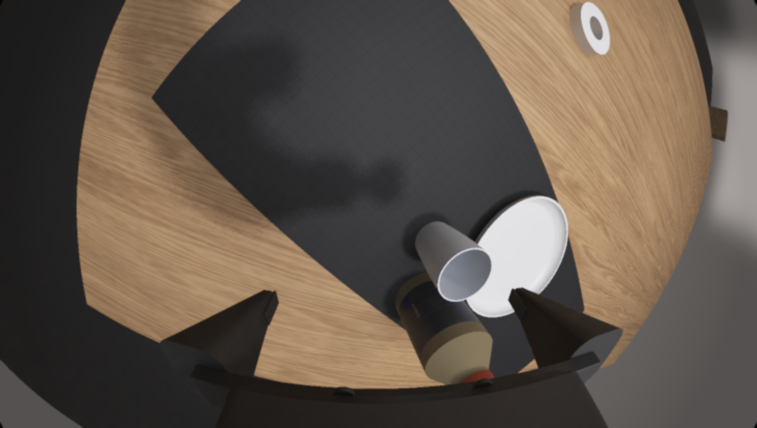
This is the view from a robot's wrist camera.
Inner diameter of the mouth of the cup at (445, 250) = 5 centimeters
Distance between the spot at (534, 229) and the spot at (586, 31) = 25 centimeters
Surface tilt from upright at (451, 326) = 1 deg
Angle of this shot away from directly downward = 25 deg
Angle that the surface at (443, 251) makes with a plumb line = 3 deg
